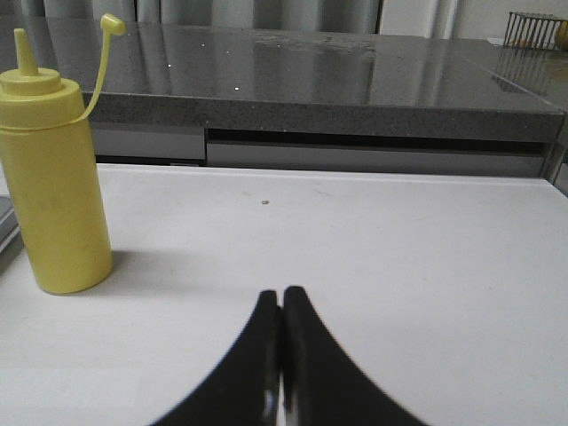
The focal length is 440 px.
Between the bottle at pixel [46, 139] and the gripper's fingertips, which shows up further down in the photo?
the gripper's fingertips
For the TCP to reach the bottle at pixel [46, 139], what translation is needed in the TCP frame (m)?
0.161 metres left, 0.007 metres up, 0.190 metres forward
